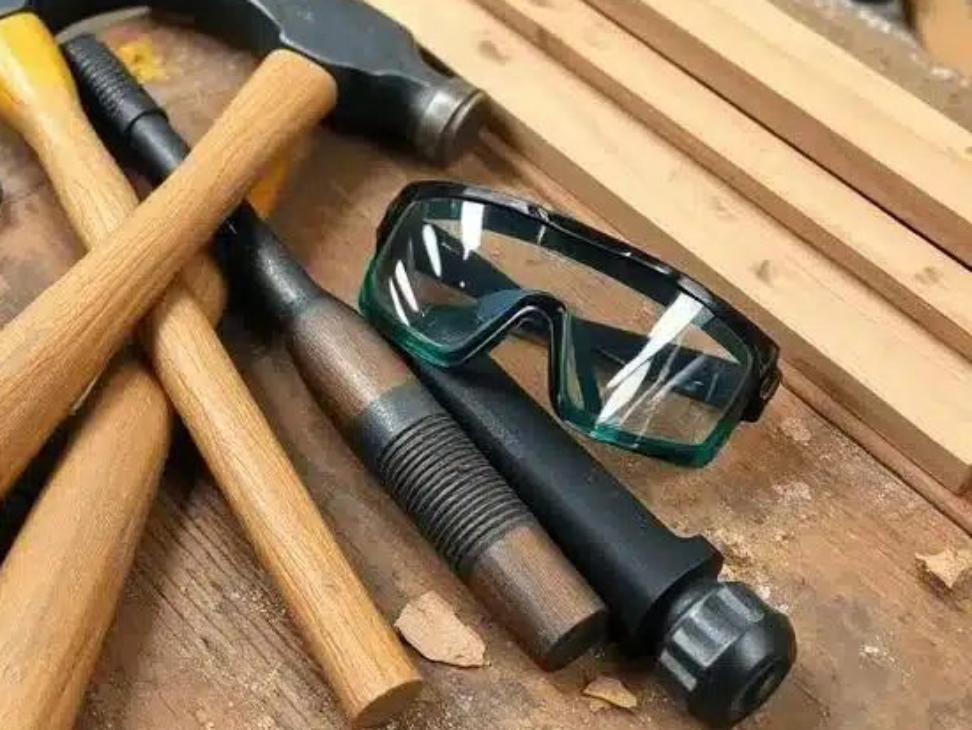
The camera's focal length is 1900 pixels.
<question>Is the ribbed rubber grip near (449, 488) more than 0.7 inches in width? (yes/no)</question>
<answer>Yes.</answer>
